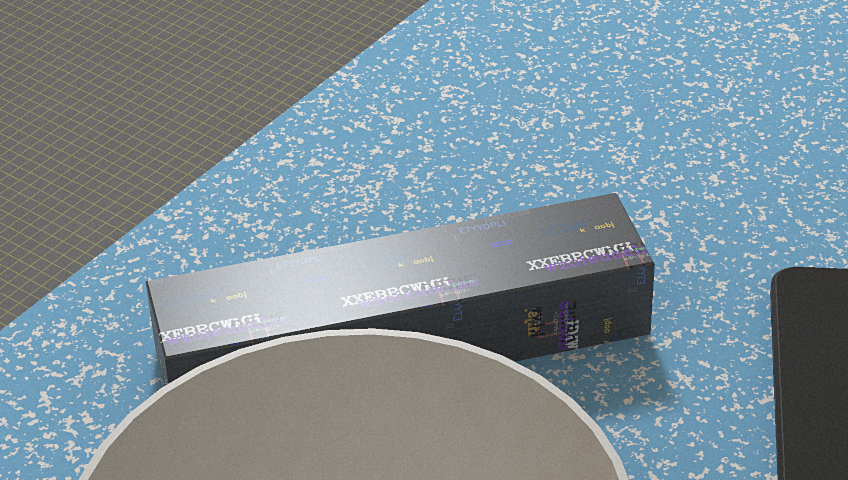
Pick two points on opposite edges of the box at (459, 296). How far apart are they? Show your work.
Physical size: about 18.6 cm
Endpoints: (157, 353), (652, 260)
Size in pixels = sqrt((652 - 157)^2 + (353 - 260)^2) = 504 px
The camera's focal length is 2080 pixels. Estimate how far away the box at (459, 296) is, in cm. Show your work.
Distance = focal length * physical size / size in pixels = 2080 * 18.6 / 504 = 76.8 cm
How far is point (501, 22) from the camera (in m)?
0.964
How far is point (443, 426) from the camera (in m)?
0.727
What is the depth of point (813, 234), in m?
0.842
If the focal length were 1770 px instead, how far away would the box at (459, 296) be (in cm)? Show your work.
Distance = focal length * physical size / size in pixels = 1770 * 18.6 / 504 = 65.3 cm
